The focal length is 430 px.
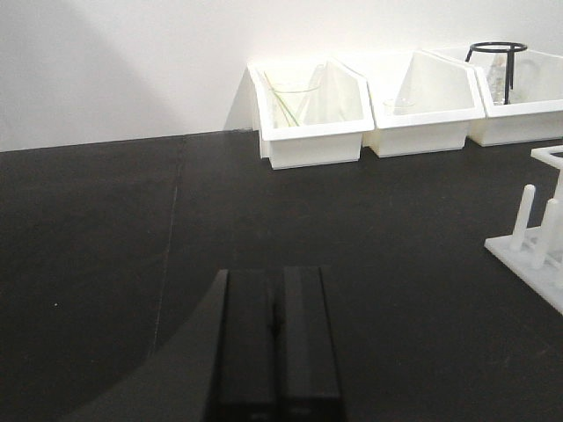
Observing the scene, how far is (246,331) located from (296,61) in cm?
73.1

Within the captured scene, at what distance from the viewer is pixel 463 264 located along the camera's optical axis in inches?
16.15

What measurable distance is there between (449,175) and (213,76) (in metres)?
0.426

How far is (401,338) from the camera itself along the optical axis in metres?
0.334

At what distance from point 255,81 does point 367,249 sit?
0.323 metres

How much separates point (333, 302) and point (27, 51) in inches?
30.49

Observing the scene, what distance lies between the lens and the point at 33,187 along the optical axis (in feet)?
2.054

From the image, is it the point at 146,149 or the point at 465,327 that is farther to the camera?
the point at 146,149

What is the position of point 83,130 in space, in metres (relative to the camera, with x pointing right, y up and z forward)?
(-0.335, 0.111, 0.775)

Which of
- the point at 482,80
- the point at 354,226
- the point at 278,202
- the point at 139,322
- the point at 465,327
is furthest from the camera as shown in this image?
the point at 482,80

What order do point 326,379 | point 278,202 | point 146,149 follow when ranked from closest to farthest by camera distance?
point 326,379, point 278,202, point 146,149

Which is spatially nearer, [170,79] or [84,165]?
[84,165]

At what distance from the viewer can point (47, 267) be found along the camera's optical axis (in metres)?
0.446

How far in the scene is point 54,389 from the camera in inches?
12.23

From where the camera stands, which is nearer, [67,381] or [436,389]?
[436,389]

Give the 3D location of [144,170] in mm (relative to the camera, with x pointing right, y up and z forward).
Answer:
(-193, 35, 660)

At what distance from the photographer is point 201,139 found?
30.38 inches

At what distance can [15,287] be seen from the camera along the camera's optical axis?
0.419m

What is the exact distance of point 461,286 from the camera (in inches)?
15.08

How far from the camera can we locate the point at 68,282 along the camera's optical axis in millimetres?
421

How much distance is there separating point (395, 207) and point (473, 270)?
12.8 cm

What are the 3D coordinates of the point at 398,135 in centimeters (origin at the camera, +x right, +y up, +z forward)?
(18.2, 8.2, 62.3)

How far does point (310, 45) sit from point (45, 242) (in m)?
0.525
